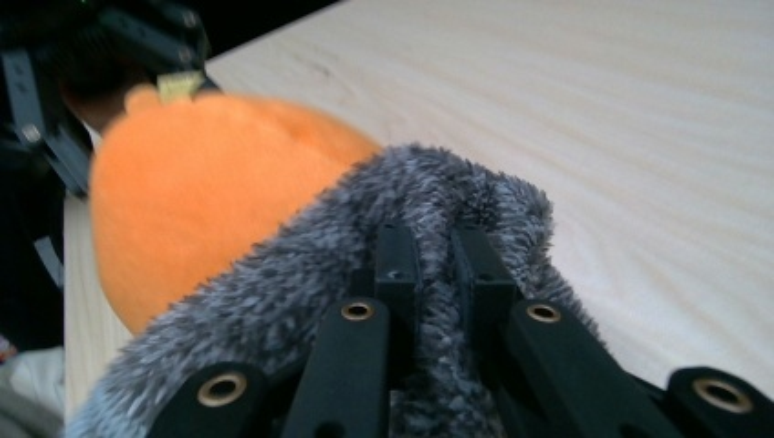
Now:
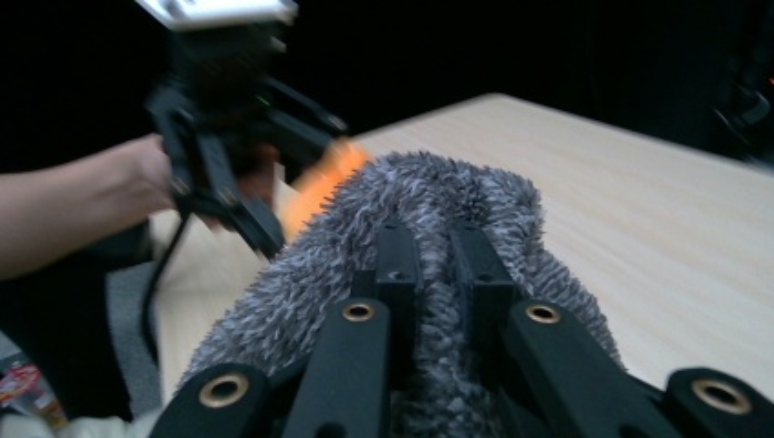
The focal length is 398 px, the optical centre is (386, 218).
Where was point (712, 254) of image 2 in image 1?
[692, 67]
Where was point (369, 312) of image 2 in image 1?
on the gripper
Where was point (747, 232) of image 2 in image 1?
[735, 38]
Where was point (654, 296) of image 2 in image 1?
[622, 120]
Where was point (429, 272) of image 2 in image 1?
moved
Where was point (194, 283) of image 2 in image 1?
hidden
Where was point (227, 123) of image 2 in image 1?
moved
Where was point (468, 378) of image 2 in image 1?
on the gripper
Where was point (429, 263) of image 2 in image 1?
moved
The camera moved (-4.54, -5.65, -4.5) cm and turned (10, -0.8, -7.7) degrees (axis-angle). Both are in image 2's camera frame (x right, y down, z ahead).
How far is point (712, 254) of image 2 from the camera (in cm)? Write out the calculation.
In image 1: (692, 67)
Lens distortion: small
Without the rotation = (692, 67) rotated by (-10, 0.8, 7.7) degrees = (701, 181)
Shift in y = 181 - 254 = -73 px
Pixels from centre = 181 - 218 = -37 px
Depth = (focal length * move down - pixels from centre * move ahead) / shift = (398 * (-5.65) - (-37) * (-4.5)) / (-73) = (-2248.7 - 166.5) / (-73) = -2415.2 / (-73) = 33.1 cm
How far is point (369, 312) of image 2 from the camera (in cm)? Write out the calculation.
In image 1: it moves with the camera, so can't triangulate
Depth by eye ~ 6.8 cm
